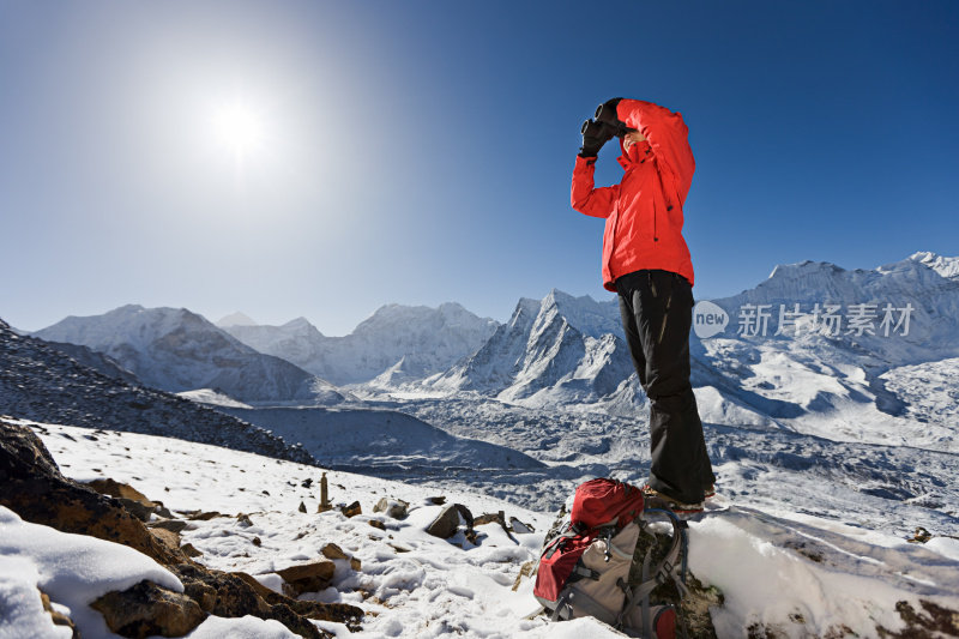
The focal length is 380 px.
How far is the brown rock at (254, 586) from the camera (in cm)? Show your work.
Edge pixels: (233, 571), (268, 599)
Physical span: about 35.0 cm
Apparent span = sqrt((268 - 233)^2 + (599 - 571)^2) = 45 px
Distance from the camera = focal length * physical span / apparent span = 380 * 35.0 / 45 = 295.6 cm
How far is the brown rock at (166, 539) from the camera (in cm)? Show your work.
Edge pixels: (150, 527), (178, 549)
Physical span: about 29.9 cm
Apparent span = sqrt((178 - 150)^2 + (549 - 527)^2) = 36 px
Distance from the camera = focal length * physical span / apparent span = 380 * 29.9 / 36 = 315.6 cm
